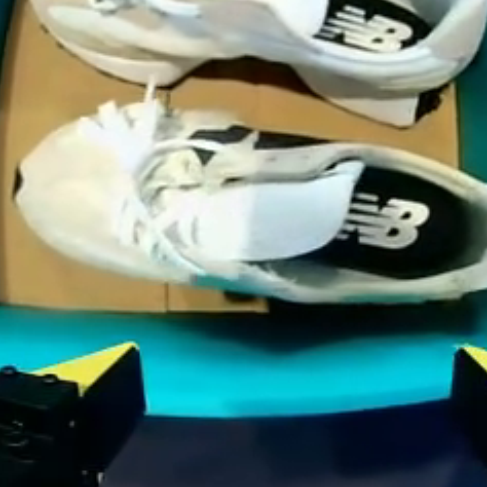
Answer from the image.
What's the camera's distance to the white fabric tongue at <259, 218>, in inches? I'd estimate 6.9 in.
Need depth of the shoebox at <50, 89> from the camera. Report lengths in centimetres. Roughly 27.5 cm from the viewpoint.
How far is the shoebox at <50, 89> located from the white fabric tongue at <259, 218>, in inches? Roughly 8.4 in in a straight line.
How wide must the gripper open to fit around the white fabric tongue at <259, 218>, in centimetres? I'd estimate 3.2 cm.
